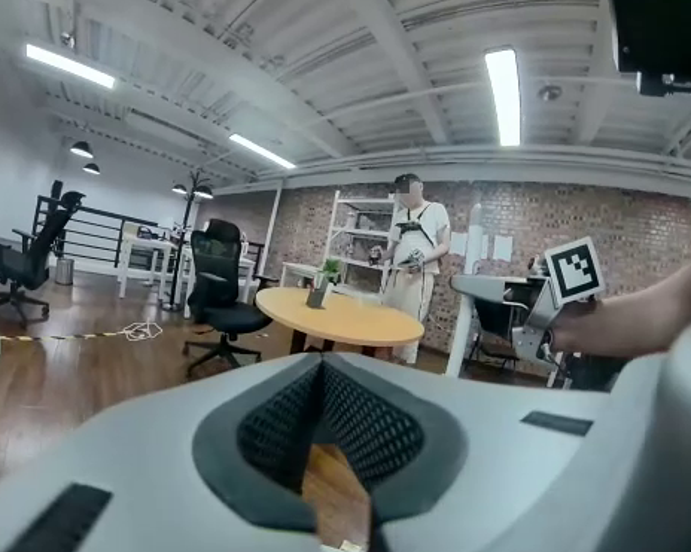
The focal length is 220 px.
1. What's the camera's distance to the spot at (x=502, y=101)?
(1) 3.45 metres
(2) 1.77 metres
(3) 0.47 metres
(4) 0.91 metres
2
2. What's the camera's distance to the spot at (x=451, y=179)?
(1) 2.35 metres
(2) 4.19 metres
2
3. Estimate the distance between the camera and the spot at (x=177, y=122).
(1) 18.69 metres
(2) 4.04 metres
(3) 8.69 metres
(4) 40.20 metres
2
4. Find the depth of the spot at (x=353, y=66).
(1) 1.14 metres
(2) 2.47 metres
2
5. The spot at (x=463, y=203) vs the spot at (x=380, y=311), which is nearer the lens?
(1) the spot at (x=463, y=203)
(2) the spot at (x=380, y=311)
2
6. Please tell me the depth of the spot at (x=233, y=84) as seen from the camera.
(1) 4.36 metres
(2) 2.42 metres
2
